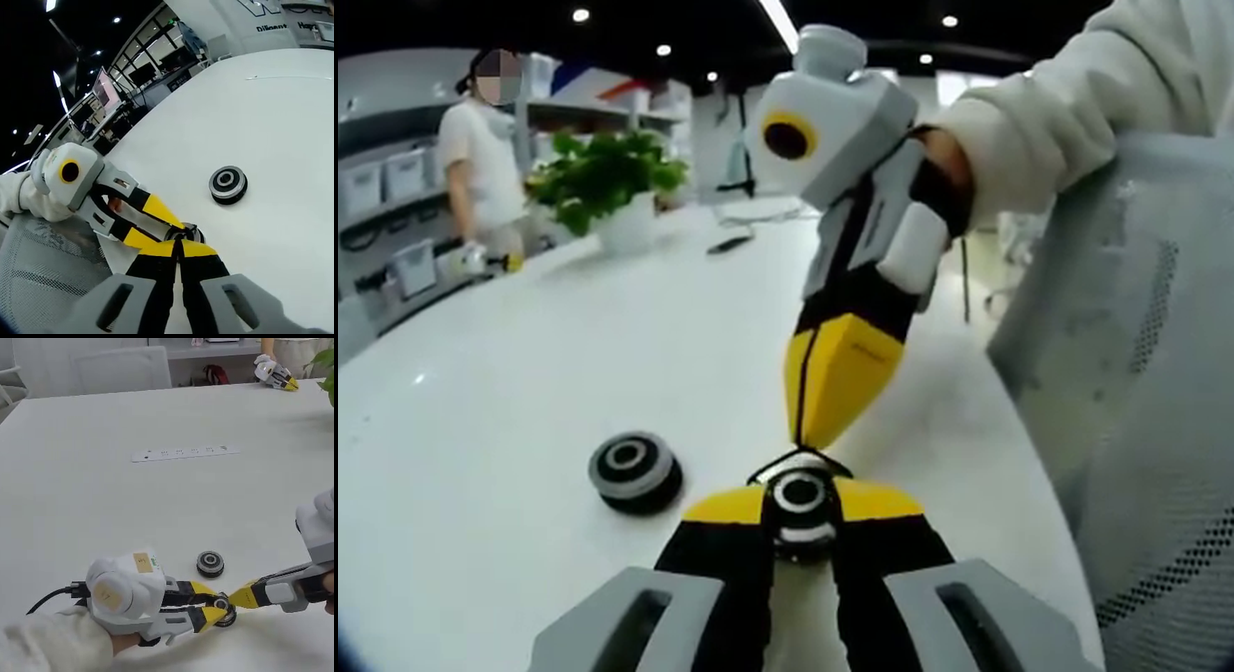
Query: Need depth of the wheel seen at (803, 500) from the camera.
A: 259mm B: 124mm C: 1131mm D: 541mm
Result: B
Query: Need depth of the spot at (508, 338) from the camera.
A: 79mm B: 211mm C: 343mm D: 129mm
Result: C
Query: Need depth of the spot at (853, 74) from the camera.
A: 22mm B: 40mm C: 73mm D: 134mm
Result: D
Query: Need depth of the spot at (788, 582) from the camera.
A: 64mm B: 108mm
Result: B
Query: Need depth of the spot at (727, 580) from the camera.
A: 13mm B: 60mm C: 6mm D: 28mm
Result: B
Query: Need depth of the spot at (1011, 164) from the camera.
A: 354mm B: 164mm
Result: B
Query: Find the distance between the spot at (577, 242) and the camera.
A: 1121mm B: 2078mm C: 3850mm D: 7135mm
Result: A
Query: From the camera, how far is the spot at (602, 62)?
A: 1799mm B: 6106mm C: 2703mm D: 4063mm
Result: C
